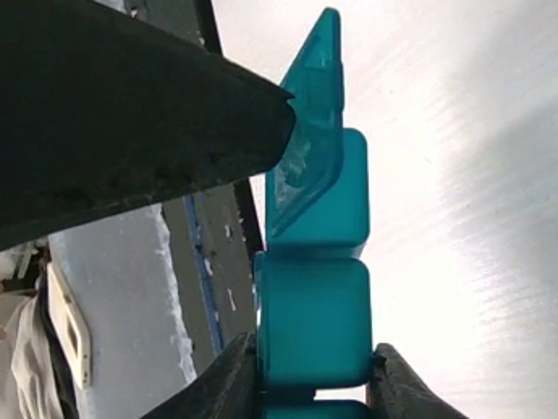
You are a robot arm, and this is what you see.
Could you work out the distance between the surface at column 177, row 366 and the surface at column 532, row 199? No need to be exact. 32 cm.
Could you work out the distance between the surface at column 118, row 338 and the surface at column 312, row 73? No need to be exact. 50 cm.
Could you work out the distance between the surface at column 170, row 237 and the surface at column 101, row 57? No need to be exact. 32 cm.
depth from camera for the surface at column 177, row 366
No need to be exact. 44 cm.
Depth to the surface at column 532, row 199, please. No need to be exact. 17 cm.
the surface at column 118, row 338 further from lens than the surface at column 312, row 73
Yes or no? Yes.
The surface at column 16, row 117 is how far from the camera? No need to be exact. 9 cm.
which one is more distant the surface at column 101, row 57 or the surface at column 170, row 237 The surface at column 170, row 237.
